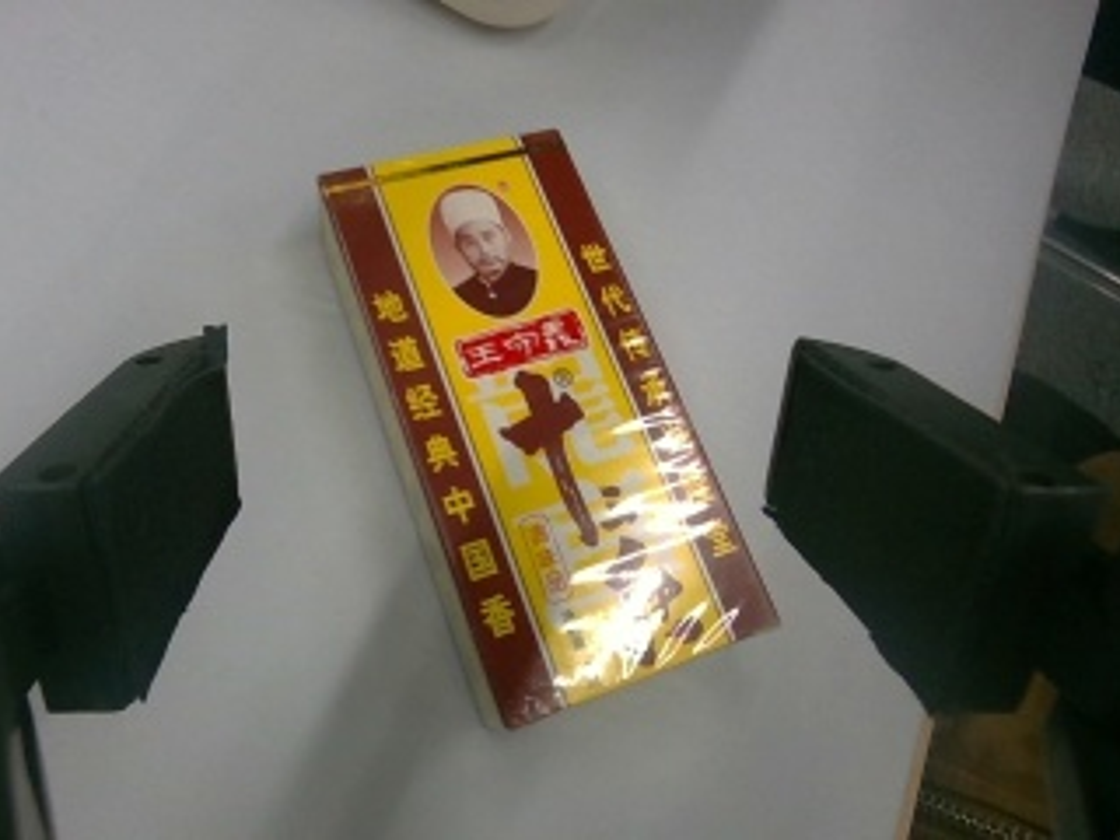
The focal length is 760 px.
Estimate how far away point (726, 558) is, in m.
0.15
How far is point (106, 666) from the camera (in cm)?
7.7
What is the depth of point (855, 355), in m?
0.10
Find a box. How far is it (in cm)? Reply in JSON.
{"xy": [593, 565], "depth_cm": 14.4}
